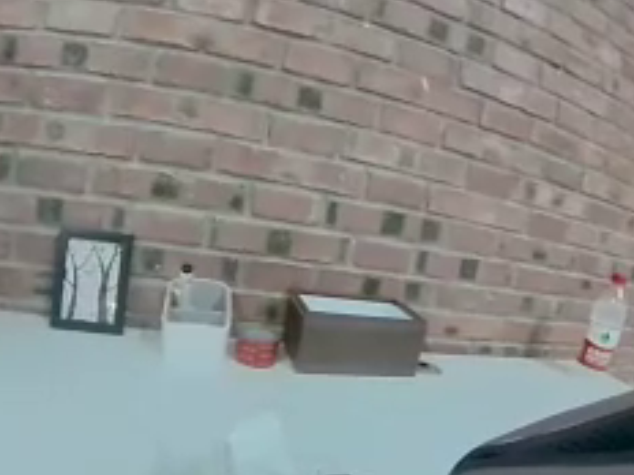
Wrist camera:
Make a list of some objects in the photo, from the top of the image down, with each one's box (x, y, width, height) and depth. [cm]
black picture frame: [49, 229, 85, 104], 55.2 cm
clear plastic bottle: [579, 273, 50, 98], 72.5 cm
brown tissue box: [284, 292, 142, 85], 58.8 cm
red can: [232, 328, 47, 41], 57.4 cm

